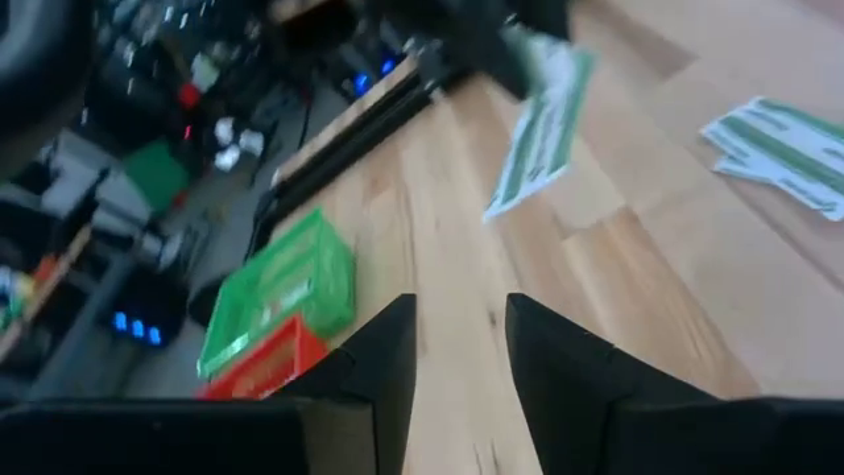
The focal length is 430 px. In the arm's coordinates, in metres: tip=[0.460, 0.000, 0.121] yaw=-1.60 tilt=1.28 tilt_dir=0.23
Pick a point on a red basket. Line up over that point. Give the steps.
Red basket: at (247, 383)
Going straight down, the gripper lands at: (654, 461)
Gap right in the image ≈ -0.267 m
Gap up in the image ≈ 0.110 m
Image right, in the arm's axes = (cos(yaw), sin(yaw)) = (cos(-1.60), sin(-1.60)) = (-0.029, -1.000)
Image up, in the arm's axes = (-sin(yaw), cos(yaw)) = (1.000, -0.029)
Move = gap right * image right + gap up * image up = -0.267 * (-0.029, -1.000) + 0.110 * (1.000, -0.029) = (0.118, 0.264) m
Goal = tip + move = (0.460, 0.000) + (0.118, 0.264) = (0.578, 0.264) m
Length of the move = sqrt(0.118^2 + 0.264^2) = 0.289 m
Lined up already (within 0.02 m)? 0.289 >= 0.02, so no
